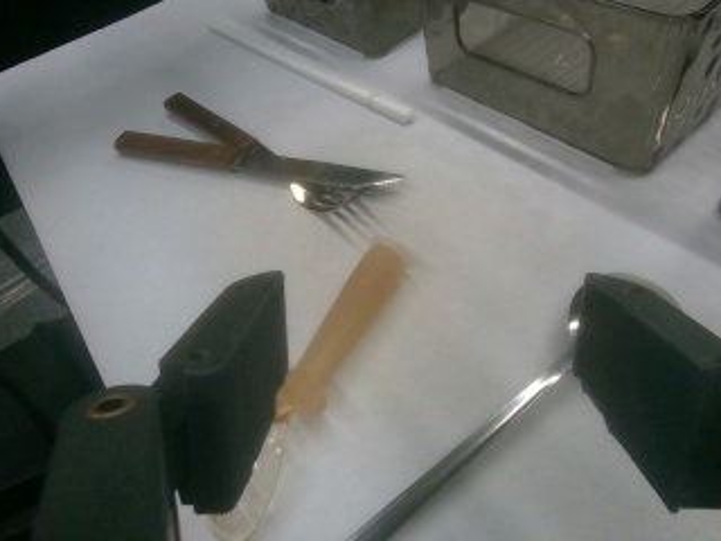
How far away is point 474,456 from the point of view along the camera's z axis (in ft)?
0.55

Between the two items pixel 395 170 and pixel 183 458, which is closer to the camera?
pixel 183 458

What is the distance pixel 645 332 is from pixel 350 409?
13.1 centimetres

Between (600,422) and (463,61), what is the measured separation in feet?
0.67

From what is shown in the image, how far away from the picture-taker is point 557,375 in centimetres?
17.8

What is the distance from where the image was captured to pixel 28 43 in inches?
44.55

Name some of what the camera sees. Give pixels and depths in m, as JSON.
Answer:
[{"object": "orange handle", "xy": [345, 323], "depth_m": 0.200}, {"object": "metal spoon", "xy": [474, 445], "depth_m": 0.169}]

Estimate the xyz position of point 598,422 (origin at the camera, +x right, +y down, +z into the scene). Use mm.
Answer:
(82, 53, 165)

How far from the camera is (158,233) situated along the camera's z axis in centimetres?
27.6

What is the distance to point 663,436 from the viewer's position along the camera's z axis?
0.07 meters

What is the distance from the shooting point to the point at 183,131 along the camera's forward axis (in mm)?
334

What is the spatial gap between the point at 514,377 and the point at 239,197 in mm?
179

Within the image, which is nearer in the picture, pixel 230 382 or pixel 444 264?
pixel 230 382

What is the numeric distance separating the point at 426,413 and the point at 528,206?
0.370 feet

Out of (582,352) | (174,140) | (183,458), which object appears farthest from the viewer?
(174,140)

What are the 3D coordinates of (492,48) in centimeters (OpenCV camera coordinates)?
(6.9, -11.5, 25.0)

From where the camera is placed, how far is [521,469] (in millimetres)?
161

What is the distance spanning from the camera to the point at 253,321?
0.08m
